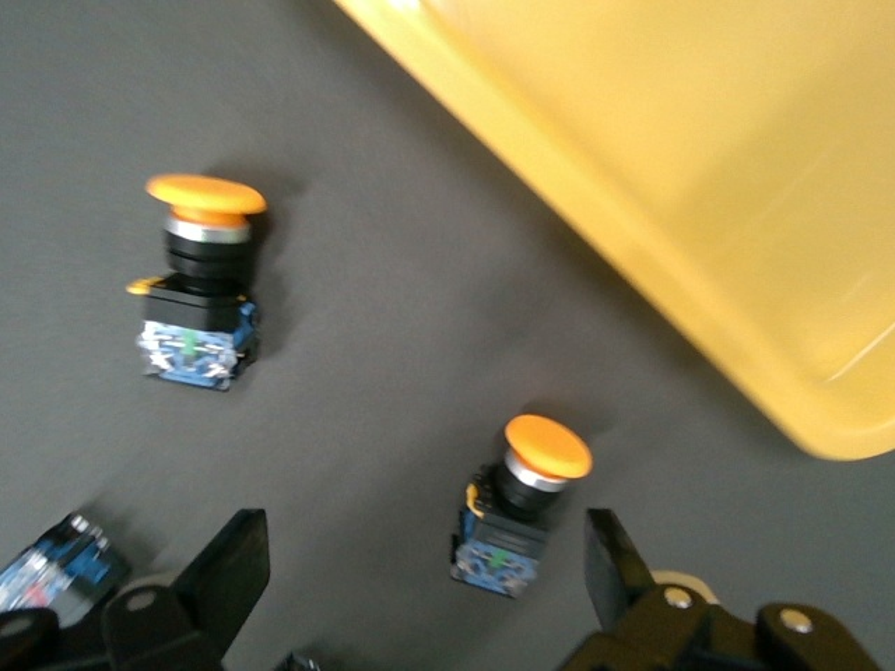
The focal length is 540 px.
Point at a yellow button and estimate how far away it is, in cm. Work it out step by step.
Pixel: (546, 446)
Opposite edges: (506, 426), (591, 469)
Span in the image = sqrt((591 - 506)^2 + (469 - 426)^2) = 95 px
Physical span: about 4.0 cm
Depth = focal length * physical span / span in the image = 540 * 4.0 / 95 = 22.7 cm
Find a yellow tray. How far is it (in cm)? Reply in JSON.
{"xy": [709, 140], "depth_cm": 21.6}
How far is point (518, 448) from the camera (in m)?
0.225
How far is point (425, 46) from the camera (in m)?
0.174
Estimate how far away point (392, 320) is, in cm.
23.6
